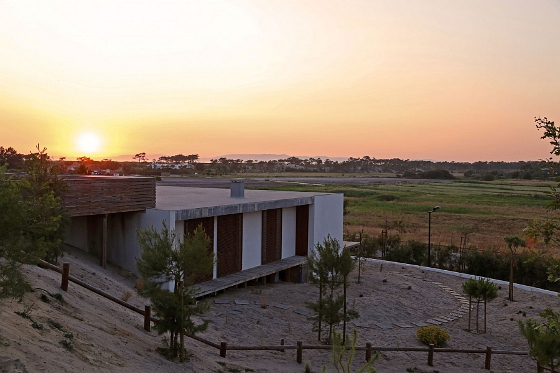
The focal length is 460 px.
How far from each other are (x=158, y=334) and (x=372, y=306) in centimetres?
1155

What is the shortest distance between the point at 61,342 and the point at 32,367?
148 centimetres

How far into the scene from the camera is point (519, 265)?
86.2 ft

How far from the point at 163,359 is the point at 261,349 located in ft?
12.2

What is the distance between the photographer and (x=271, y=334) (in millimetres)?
15664

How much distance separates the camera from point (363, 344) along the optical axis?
1541cm

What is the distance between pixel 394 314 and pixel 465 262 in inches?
446

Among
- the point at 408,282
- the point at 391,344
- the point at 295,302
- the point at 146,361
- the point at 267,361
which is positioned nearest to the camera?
the point at 146,361

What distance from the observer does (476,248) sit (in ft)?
104

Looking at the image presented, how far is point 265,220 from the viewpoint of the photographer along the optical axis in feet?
72.5

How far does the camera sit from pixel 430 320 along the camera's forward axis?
1873 centimetres

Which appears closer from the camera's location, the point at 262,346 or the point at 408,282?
the point at 262,346

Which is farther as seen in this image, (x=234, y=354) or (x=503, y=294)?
(x=503, y=294)

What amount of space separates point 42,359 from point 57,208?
22.5 feet

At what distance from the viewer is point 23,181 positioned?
12156mm

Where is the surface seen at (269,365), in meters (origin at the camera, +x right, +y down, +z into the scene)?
(-0.29, 4.81, 12.43)

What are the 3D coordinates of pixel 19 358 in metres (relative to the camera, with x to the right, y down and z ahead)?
(-4.17, 2.75, 7.42)

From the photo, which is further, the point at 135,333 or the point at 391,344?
the point at 391,344

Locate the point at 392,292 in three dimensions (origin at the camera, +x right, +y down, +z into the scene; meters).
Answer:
(5.40, 5.11, 22.27)

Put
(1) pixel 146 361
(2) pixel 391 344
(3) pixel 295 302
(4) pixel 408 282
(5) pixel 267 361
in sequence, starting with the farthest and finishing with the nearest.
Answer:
(4) pixel 408 282, (3) pixel 295 302, (2) pixel 391 344, (5) pixel 267 361, (1) pixel 146 361

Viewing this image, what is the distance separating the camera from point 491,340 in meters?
16.9

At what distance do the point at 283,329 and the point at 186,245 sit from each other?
738 centimetres

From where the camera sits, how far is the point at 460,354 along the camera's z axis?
15.2m
